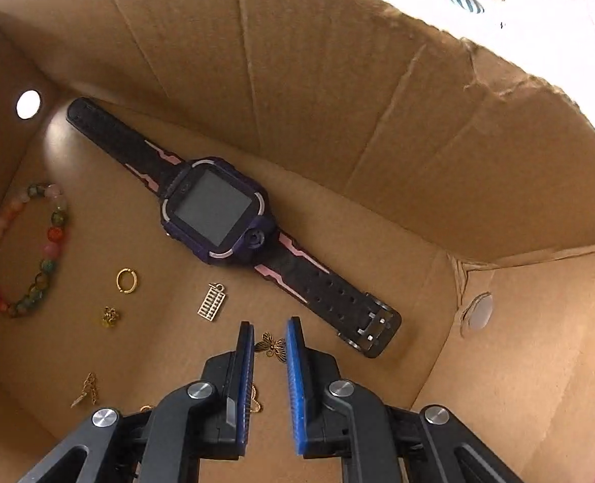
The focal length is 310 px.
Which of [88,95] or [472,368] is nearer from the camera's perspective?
[472,368]

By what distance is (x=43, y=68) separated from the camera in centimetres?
12.2

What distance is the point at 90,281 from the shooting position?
5.50 inches

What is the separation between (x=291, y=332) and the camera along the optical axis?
0.112 metres

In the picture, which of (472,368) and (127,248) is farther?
(127,248)

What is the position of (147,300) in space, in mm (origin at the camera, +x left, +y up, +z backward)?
(74, -29, -140)

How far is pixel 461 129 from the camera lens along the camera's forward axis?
2.63 inches

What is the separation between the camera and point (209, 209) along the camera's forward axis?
13.3cm

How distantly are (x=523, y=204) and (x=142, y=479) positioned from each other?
0.392ft

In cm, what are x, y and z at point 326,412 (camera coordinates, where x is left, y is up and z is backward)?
(-0.9, -4.6, -7.5)

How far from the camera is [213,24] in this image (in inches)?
2.62

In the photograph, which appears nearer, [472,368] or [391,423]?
[391,423]

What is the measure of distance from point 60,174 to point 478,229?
0.222 metres

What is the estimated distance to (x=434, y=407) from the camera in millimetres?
73

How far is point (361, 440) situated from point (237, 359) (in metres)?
0.047

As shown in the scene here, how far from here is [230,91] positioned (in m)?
0.099

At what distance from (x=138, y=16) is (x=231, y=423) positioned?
120 mm

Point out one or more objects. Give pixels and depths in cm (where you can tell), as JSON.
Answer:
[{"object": "purple watch", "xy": [215, 218], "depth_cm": 13.2}, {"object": "gold ring", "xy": [128, 280]}, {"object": "gold butterfly charm", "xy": [272, 345], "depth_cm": 13.9}, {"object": "multicolour bead bracelet", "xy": [27, 249]}, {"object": "box walls", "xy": [372, 97], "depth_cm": 7.3}]
